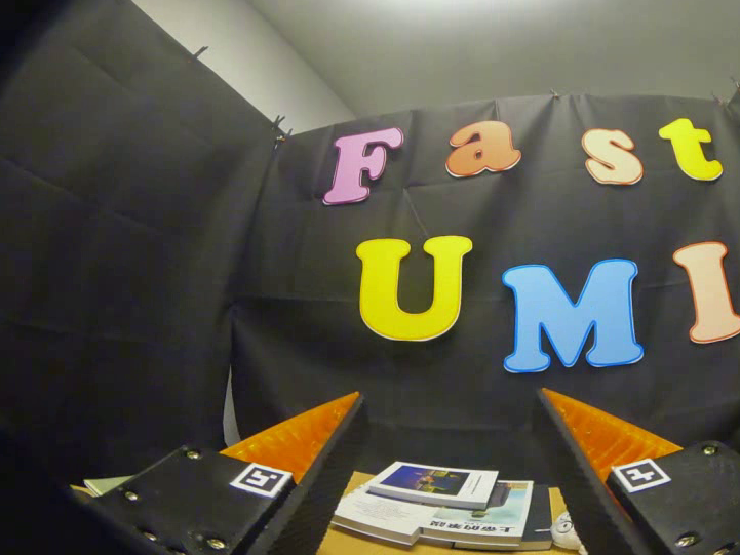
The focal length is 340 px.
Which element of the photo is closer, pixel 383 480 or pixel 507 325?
pixel 383 480

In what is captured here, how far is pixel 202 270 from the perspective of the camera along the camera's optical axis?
102.5 cm

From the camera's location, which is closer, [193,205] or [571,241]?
[571,241]

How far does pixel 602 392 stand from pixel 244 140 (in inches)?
58.96

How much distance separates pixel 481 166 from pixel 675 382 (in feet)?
2.899

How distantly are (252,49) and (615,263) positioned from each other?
2.337 metres

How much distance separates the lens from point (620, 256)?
0.667 m

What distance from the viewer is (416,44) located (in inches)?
67.35

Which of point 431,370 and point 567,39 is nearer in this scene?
point 431,370

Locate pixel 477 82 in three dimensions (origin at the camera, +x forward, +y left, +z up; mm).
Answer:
(1886, -664, 1566)

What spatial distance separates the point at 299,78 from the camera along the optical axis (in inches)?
78.29

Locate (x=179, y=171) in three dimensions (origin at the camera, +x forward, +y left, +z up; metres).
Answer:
(0.915, 0.644, 0.367)

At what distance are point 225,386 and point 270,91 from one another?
1.888 metres

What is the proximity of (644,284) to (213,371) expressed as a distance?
131.4cm

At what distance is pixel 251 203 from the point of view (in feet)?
3.982

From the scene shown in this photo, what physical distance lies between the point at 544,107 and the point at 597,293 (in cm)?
74.4

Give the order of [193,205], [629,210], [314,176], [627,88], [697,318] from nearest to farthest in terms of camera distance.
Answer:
[697,318] → [629,210] → [193,205] → [314,176] → [627,88]

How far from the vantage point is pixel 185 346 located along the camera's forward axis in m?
0.939

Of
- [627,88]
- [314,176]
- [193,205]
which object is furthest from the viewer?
[627,88]

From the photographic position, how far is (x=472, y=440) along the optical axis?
2.354 ft

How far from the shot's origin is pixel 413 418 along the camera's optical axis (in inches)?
31.49

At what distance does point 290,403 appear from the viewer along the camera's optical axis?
96.5 centimetres

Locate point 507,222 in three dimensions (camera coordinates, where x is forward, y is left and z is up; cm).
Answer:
(83.5, -36.4, 17.1)
